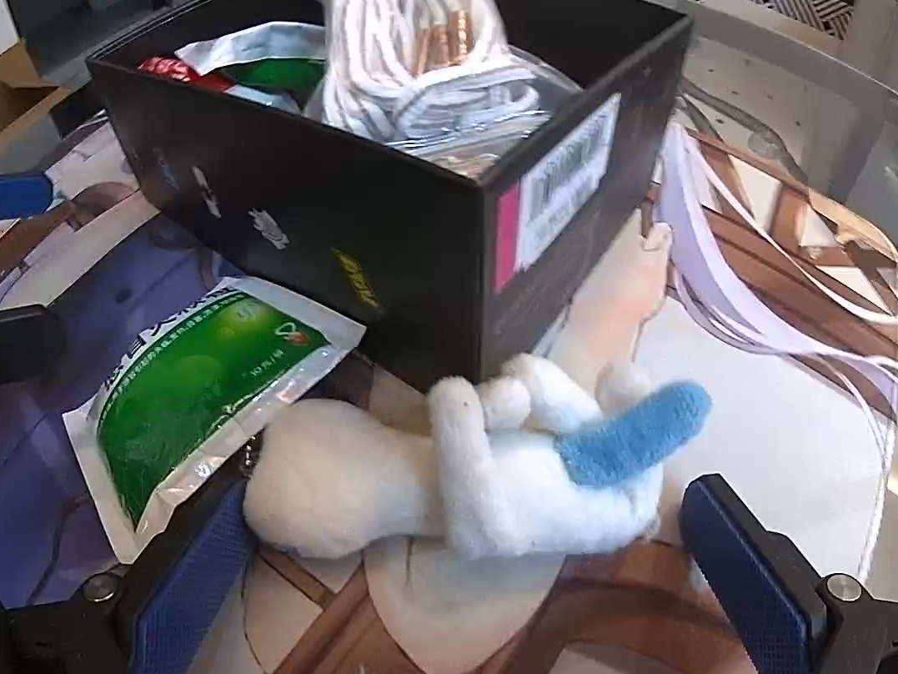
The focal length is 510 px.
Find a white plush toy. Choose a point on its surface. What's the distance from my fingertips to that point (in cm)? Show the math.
Where the fingertips would meet: at (476, 478), depth ≈ 12.9 cm
White plush toy: at (338, 480), depth ≈ 9.8 cm
Ahead = object depth - fingertip depth = 9.8 - 12.9 = -3.1 cm
Right of the fingertips ≈ -2.8 cm
Down from the fingertips ≈ -0.8 cm
Total distance = sqrt(ahead^2 + right^2 + down^2) = sqrt((-3.1)^2 + (-2.8)^2 + (-0.8)^2) = 4.3 cm
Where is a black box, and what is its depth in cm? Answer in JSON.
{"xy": [427, 254], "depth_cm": 8.8}
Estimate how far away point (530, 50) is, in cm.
16.6
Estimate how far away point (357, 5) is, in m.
0.11
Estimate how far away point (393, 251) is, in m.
0.09
